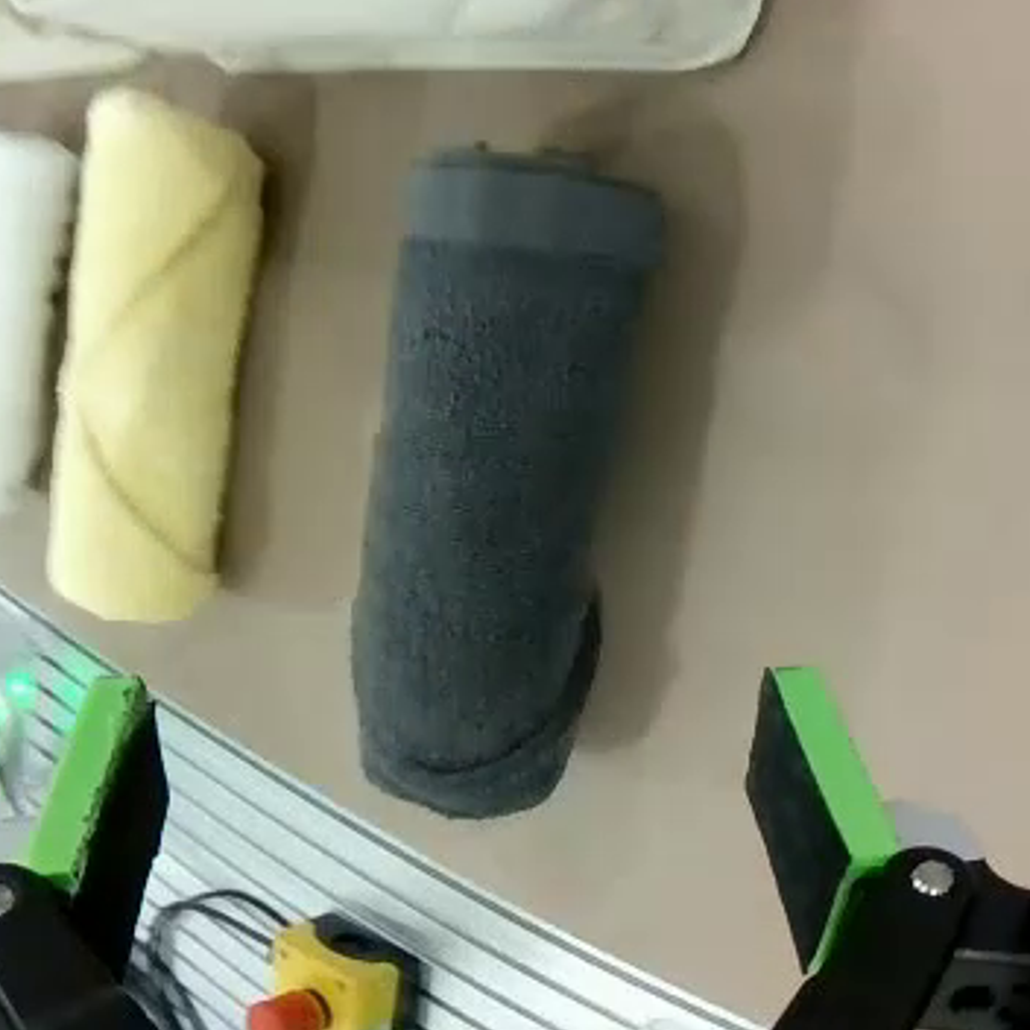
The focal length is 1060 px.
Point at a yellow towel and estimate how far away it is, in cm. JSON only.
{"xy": [171, 182], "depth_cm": 40.5}
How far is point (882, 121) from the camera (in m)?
0.298
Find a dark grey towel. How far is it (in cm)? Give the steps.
Location: (528, 256)
Edge pixels: (450, 811), (543, 160)
Apparent span = sqrt((543 - 450)**2 + (811 - 160)**2) = 658 px
True span ~ 19.6 cm
Depth = focal length * true span / apparent span = 1060 * 19.6 / 658 = 31.6 cm
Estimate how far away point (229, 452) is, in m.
0.469
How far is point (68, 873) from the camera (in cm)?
9.5
